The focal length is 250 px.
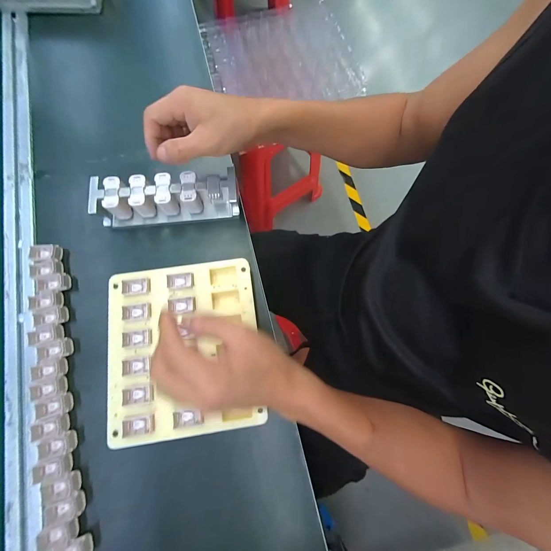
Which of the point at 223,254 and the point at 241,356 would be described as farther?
the point at 223,254

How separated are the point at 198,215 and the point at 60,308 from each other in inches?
8.50

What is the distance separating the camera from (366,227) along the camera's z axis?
1.165 meters

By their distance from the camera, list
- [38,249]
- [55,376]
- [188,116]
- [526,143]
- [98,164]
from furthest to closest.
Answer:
[98,164]
[38,249]
[55,376]
[188,116]
[526,143]

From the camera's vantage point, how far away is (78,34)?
46.8 centimetres

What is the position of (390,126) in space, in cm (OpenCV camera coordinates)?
(14.7, -19.1, 32.0)

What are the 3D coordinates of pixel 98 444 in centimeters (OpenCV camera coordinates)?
(-22.0, 21.1, 31.1)

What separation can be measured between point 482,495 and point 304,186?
101.6 cm

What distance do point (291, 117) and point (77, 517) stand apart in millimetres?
503

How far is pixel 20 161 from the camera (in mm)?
385

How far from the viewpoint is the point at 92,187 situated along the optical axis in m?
0.323

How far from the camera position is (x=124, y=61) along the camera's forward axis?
0.477m

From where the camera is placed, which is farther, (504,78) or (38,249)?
(38,249)

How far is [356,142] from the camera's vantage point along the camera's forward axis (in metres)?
0.332

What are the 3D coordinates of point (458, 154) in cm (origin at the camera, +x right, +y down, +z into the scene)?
(14.7, -9.7, 20.0)

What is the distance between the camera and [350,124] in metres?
0.316

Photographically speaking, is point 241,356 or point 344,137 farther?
point 344,137

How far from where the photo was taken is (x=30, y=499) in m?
0.272

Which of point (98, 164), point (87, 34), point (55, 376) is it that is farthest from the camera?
point (87, 34)

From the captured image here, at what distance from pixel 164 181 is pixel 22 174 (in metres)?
0.241

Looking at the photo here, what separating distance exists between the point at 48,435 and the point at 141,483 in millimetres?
245

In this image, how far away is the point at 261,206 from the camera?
100.0 cm

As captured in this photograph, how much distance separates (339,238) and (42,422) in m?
0.508
